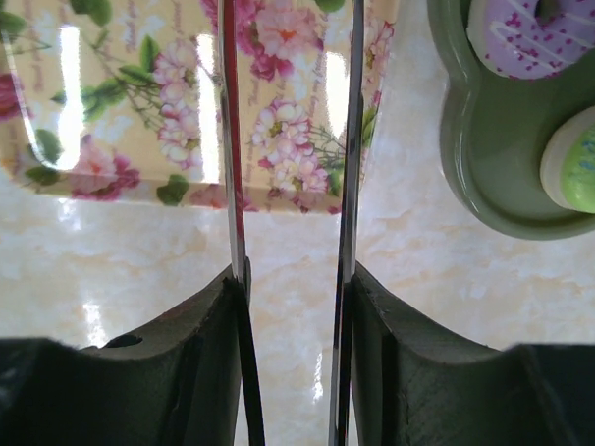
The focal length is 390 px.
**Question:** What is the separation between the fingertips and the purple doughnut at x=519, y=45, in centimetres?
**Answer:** 15.6

